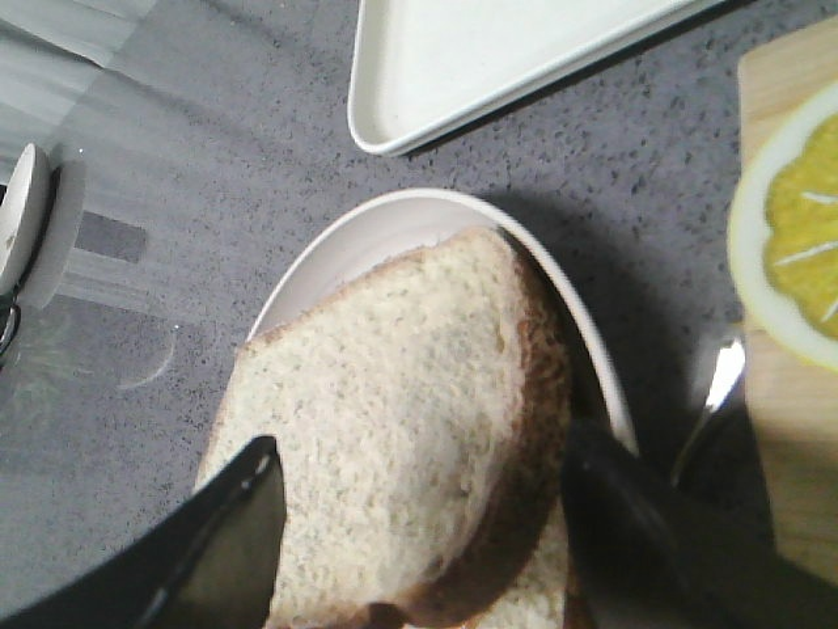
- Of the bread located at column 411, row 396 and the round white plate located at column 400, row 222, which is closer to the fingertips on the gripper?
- The bread
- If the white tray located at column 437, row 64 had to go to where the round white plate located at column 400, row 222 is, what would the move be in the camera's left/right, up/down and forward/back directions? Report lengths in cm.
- Left: 1.4 cm, down: 6.8 cm and back: 4.3 cm
